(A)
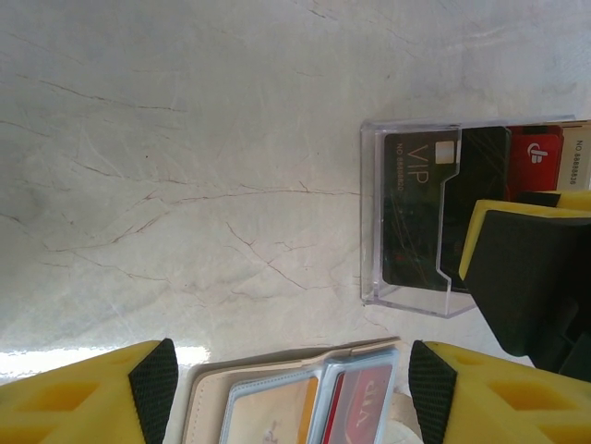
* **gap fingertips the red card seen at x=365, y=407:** 16.2 cm.
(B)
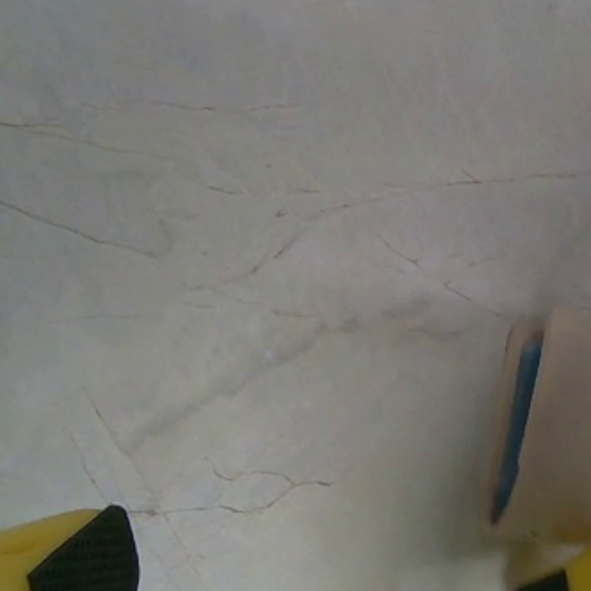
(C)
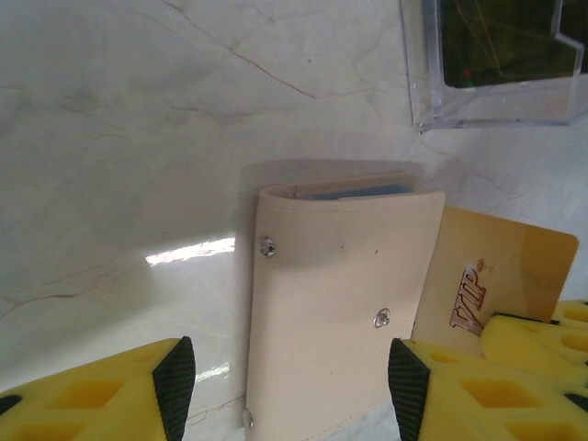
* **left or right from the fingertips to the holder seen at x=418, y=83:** Right.
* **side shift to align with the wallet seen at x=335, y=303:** 1.6 cm right.
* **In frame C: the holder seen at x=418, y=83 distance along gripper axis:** 7.4 cm.
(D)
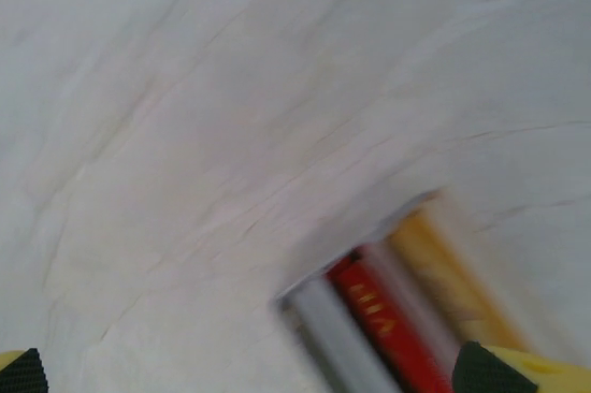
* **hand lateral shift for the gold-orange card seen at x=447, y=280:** 9.5 cm right.
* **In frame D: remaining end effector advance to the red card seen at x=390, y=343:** 8.6 cm.
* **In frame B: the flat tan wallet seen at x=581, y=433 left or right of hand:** Right.
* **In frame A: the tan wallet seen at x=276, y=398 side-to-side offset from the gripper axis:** 0.7 cm left.
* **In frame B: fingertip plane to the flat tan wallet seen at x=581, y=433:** 14.2 cm.
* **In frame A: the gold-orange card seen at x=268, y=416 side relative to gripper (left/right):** Left.
